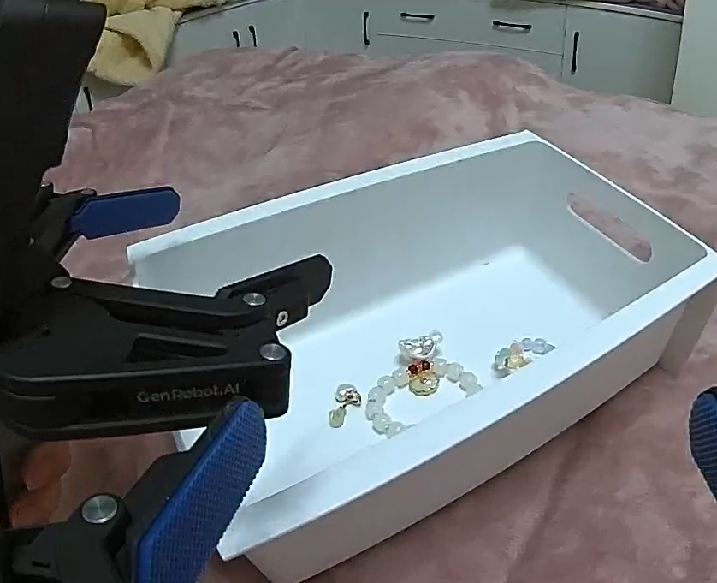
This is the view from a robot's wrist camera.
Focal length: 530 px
Between the spot at (513, 301) and the spot at (80, 212), the one closer to the camera is the spot at (80, 212).
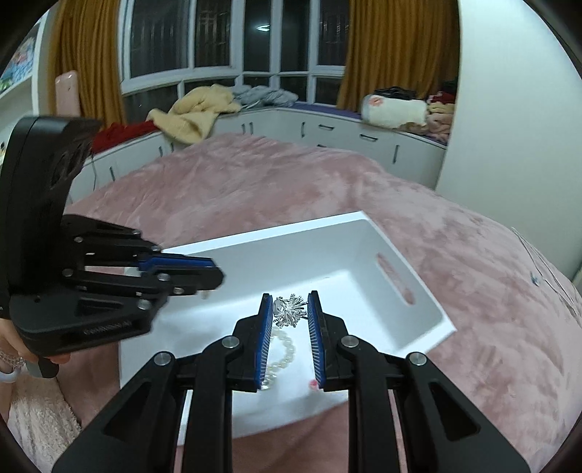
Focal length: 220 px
Between the spot at (462, 274) and the spot at (185, 128), the one closer to the camera is the spot at (462, 274).
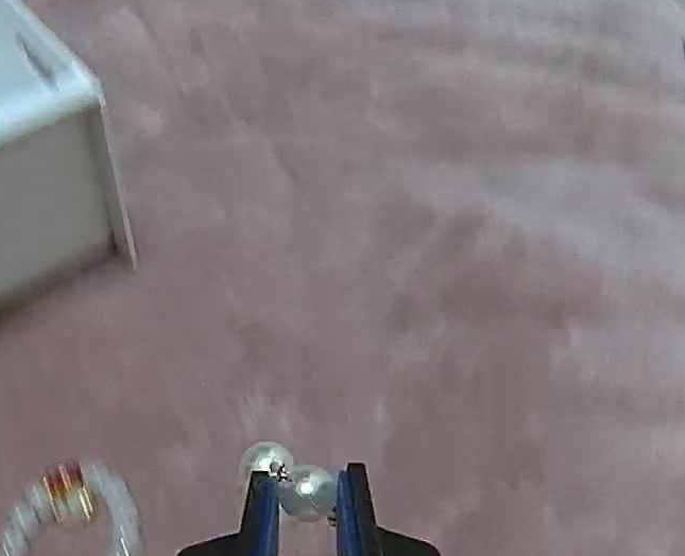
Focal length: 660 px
Between the fluffy pink blanket at pixel (629, 307) and the pearl earring at pixel (310, 490), the one closer to the camera is the pearl earring.
